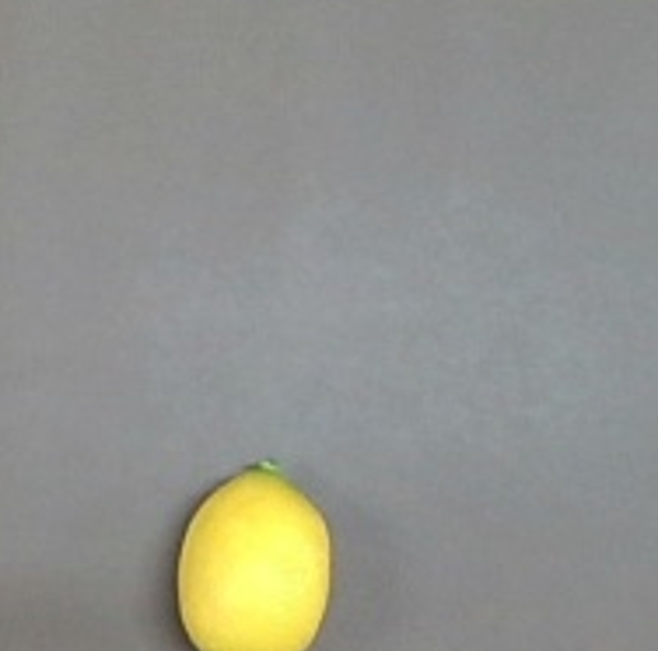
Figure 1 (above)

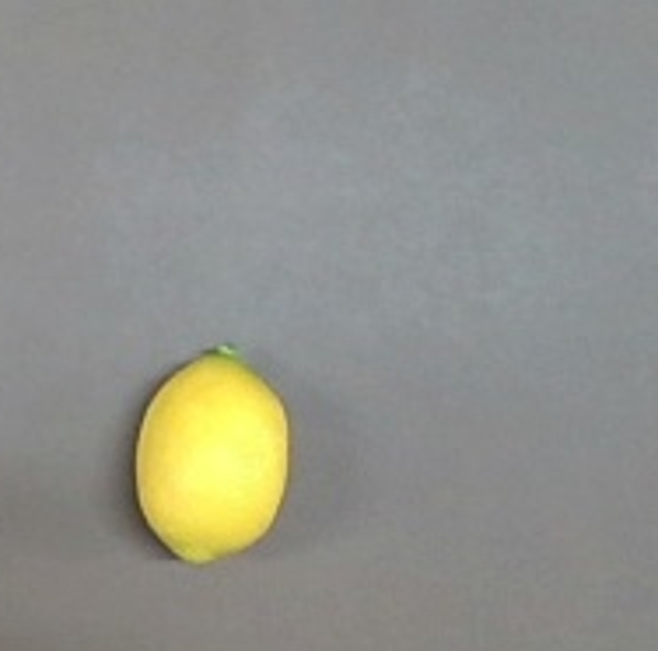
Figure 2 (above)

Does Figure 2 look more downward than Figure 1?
yes
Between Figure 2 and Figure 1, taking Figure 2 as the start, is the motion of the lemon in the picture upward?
no
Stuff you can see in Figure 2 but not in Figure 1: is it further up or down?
down
